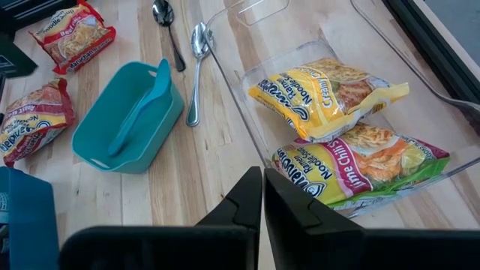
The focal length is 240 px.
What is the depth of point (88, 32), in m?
0.46
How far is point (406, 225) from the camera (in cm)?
25.2
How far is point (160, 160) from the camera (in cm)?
35.5
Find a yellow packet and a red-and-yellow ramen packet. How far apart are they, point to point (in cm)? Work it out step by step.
Yellow packet: pixel (324, 94), depth ≈ 24.1 cm
Red-and-yellow ramen packet: pixel (73, 37), depth ≈ 44.8 cm
Difference across the image ≈ 41.8 cm
Depth difference = 44.8 - 24.1 = 20.7 cm
Distance = sqrt(difference across the image^2 + depth difference^2) = sqrt(41.8^2 + 20.7^2) = 46.6 cm
